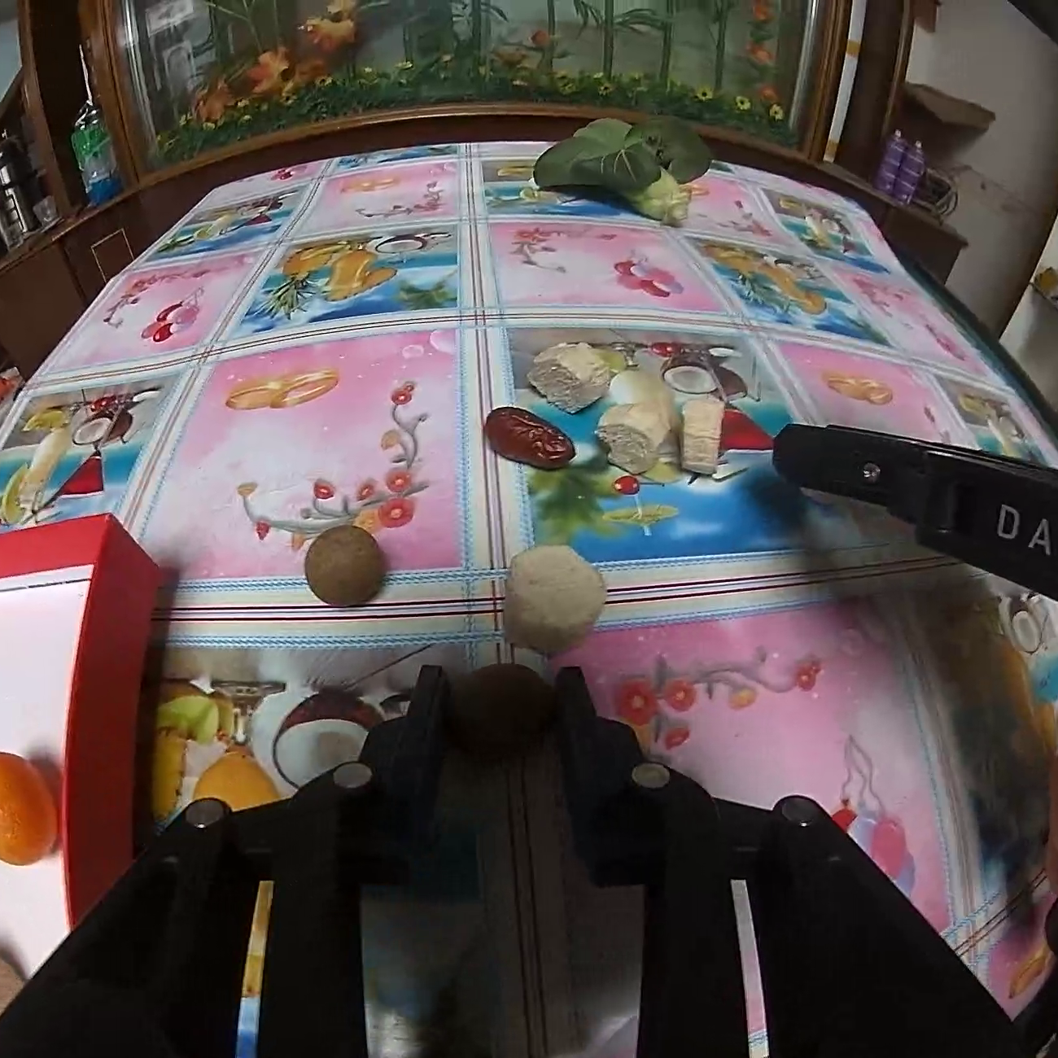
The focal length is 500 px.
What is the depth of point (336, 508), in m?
0.165
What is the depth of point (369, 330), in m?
0.221
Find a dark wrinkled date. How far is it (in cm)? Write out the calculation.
Pixel: (518, 435)
Endpoints: (486, 419), (570, 461)
Size in the image = sqrt((570 - 486)**2 + (461 - 419)**2) = 94 px
Actual size ~ 3.2 cm
Distance from the camera = focal length * actual size / size in the image = 500 * 3.2 / 94 = 17.0 cm
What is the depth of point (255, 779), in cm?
11.5
